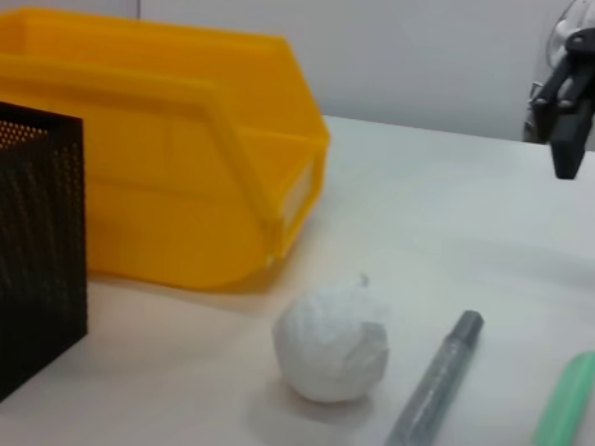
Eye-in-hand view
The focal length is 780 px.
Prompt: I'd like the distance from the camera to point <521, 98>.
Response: Approximately 30.7 in

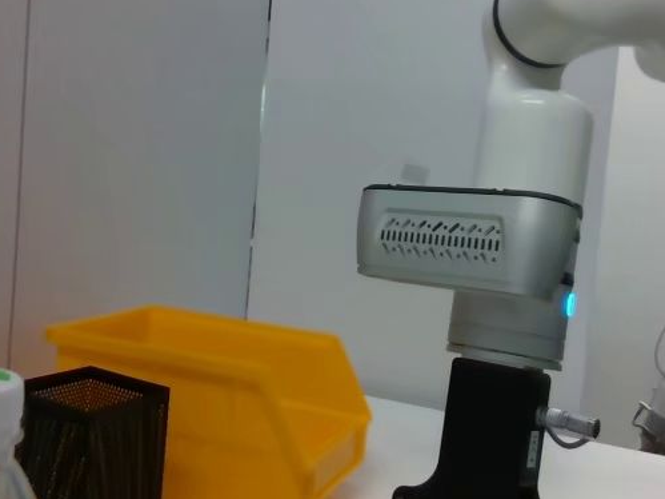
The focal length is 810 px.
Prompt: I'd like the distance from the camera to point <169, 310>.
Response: Approximately 27.9 in

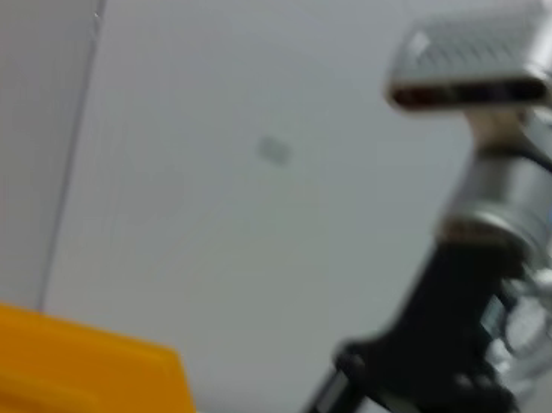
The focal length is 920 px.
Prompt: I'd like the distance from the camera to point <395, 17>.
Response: Approximately 33.9 in

